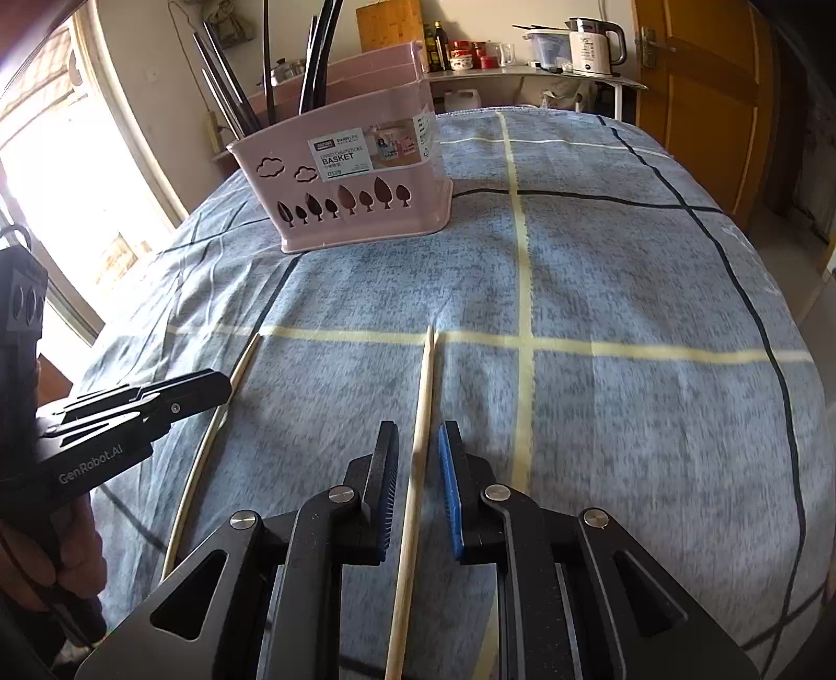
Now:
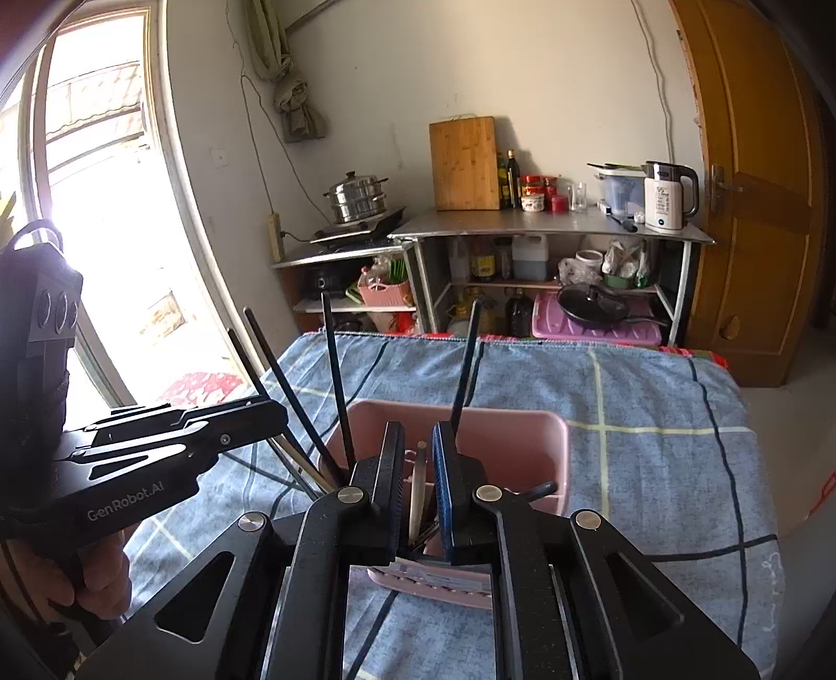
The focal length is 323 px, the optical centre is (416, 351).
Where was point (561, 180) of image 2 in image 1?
[490, 44]
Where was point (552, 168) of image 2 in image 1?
[480, 35]
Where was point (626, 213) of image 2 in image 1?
[555, 66]
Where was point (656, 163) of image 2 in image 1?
[579, 19]
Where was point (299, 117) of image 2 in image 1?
[227, 26]
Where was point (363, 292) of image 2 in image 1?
hidden
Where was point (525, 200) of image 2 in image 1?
[454, 60]
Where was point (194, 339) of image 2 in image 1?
[148, 268]
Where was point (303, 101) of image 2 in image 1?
[230, 11]
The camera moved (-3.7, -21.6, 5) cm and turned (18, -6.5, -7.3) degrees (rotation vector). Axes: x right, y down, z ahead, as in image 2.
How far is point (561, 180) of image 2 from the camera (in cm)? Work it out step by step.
Match in image 1: (490, 44)
Lens distortion: too large to triangulate
Depth ≈ 117.6 cm
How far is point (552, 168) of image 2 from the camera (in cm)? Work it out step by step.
Match in image 1: (480, 35)
Lens distortion: too large to triangulate
Depth ≈ 116.2 cm
